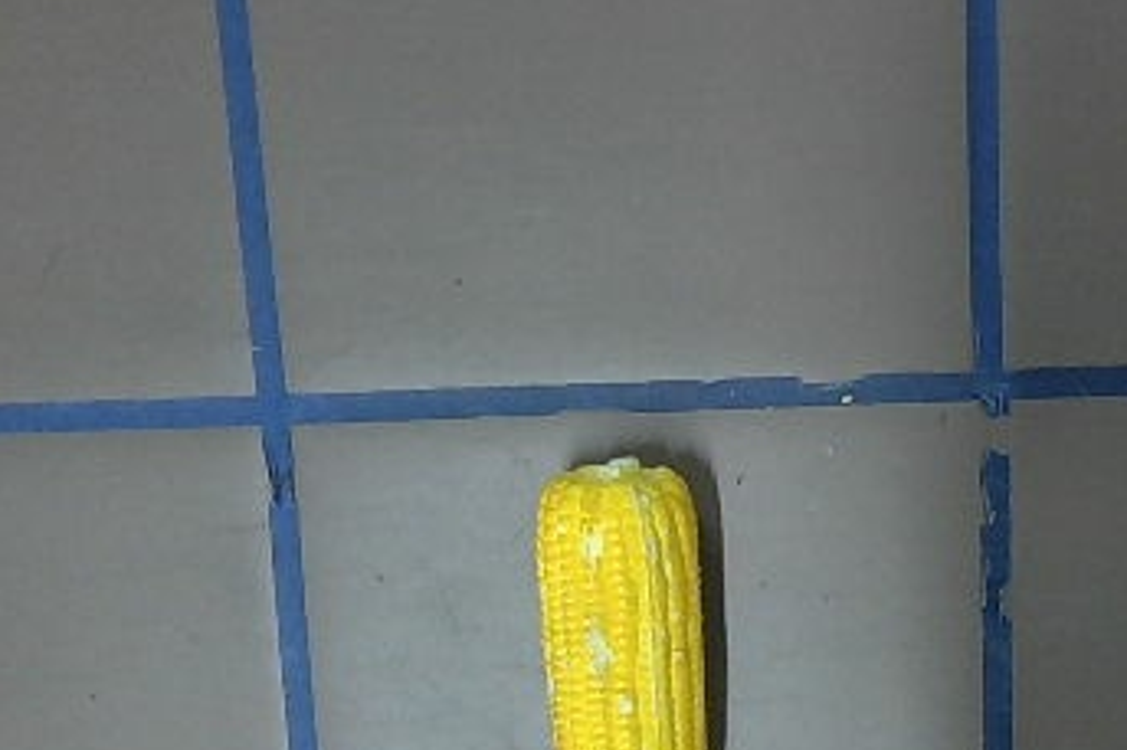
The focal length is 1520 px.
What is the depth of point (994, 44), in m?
0.48
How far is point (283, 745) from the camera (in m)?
0.53
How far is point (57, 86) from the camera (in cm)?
48.9
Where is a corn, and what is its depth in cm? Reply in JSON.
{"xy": [614, 522], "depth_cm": 46.5}
